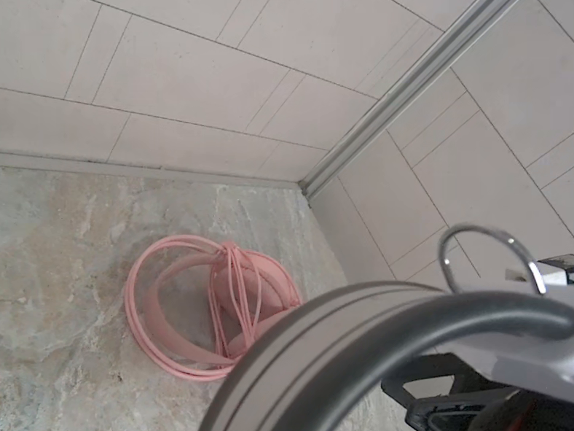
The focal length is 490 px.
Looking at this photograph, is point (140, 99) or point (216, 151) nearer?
point (140, 99)

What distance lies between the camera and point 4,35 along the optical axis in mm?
485

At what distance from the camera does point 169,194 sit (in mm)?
723

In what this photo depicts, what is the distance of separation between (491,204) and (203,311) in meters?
0.499

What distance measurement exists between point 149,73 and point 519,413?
1.894 ft

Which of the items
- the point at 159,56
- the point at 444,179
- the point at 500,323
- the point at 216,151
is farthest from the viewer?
the point at 444,179

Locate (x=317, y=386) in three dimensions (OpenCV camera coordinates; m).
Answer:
(0.004, 0.025, 0.076)

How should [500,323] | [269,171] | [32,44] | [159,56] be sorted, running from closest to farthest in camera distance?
[500,323] → [32,44] → [159,56] → [269,171]

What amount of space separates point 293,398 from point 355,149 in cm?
93.3

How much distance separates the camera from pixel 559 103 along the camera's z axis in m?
0.805

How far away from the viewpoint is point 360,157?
1.001 meters

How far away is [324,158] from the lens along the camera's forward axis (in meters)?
1.026

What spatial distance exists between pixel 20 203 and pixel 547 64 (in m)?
0.752

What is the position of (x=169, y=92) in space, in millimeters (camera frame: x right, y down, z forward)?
(-165, -151, 670)

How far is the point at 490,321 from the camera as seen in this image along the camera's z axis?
0.093m

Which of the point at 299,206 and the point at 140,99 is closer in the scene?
the point at 140,99

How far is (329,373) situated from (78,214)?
574 millimetres

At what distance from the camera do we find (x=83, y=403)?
44.4 cm

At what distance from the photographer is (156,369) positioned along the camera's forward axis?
20.88 inches

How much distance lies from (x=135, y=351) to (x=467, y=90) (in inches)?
26.04

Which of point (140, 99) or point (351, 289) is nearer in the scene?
point (351, 289)

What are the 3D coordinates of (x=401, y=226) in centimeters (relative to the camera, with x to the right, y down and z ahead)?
(19.8, 2.7, 94.5)

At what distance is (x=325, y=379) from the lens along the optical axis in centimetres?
7.6
